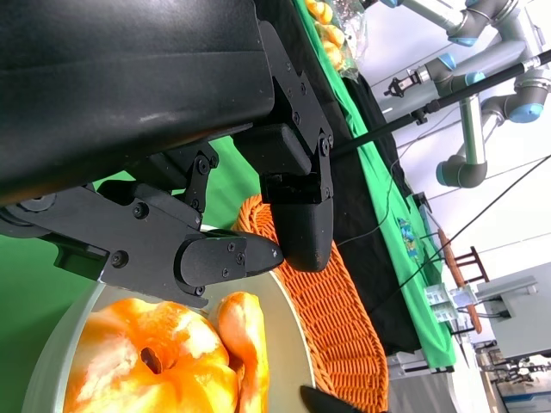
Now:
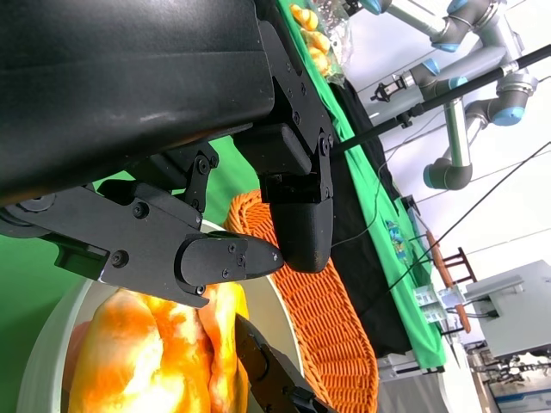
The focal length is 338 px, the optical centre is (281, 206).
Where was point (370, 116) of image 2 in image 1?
[383, 112]
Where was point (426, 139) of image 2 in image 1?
[440, 136]
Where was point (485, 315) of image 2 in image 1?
[496, 315]
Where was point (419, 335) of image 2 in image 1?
[429, 335]
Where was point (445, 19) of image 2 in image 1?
[463, 12]
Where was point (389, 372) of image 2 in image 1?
[397, 370]
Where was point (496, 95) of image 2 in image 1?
[514, 91]
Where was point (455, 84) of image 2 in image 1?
[471, 80]
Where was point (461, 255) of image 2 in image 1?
[473, 254]
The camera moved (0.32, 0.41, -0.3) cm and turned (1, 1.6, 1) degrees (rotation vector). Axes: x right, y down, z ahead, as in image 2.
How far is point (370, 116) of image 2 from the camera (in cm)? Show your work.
Match in image 1: (383, 112)
Lens distortion: small
Without the rotation = (383, 112) rotated by (-1, -1.6, -1) degrees = (371, 117)
Disparity in x = 371 - 370 = 1 px, too small to triangulate
Depth ≈ 168.0 cm
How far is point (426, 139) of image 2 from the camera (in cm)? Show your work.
Match in image 1: (440, 136)
Lens distortion: small
Without the rotation = (440, 136) rotated by (-1, -1.6, -1) degrees = (427, 140)
Disparity in x = 427 - 426 = 1 px, too small to triangulate
Depth ≈ 188.4 cm
